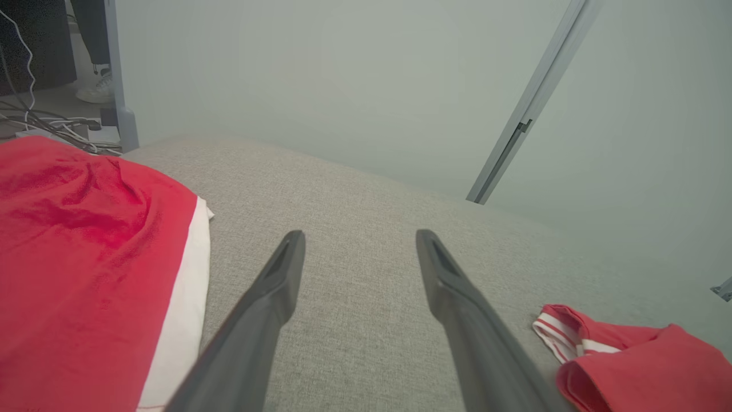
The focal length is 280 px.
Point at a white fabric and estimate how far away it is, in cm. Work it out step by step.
Pixel: (179, 342)
Edge pixels: (169, 304), (204, 314)
Apparent span = sqrt((204 - 169)^2 + (314 - 304)^2) = 36 px
Real span ≈ 2.2 cm
Distance from the camera = focal length * real span / apparent span = 280 * 2.2 / 36 = 17.1 cm
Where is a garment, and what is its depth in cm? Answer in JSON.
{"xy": [95, 29], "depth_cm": 108.7}
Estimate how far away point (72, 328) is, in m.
0.145
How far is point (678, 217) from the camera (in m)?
0.797
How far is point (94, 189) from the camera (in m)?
0.216
